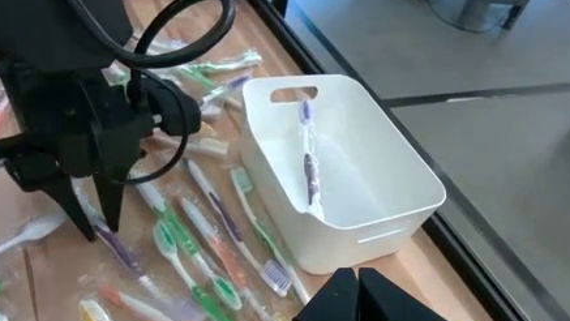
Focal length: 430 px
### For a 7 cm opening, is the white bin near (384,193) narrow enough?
No.

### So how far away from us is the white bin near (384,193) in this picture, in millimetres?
446 mm.

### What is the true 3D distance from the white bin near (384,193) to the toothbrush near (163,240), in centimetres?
22.1 cm.

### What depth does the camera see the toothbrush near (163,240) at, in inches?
14.2 in.

